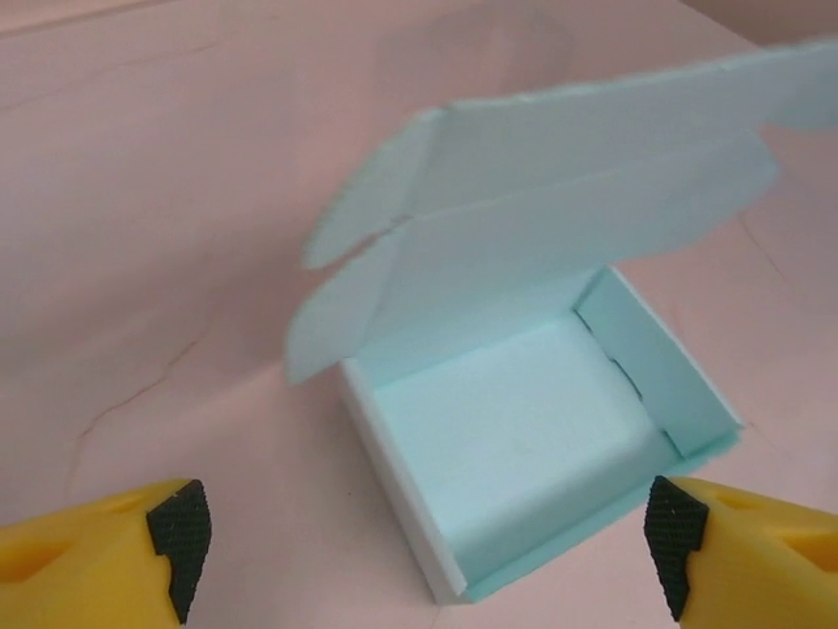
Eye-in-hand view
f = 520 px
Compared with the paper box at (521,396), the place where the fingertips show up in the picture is lower.
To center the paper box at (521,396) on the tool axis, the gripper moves 5.0cm right and 8.1cm down.
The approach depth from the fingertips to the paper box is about 15.2cm.
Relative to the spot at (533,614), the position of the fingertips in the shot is higher.
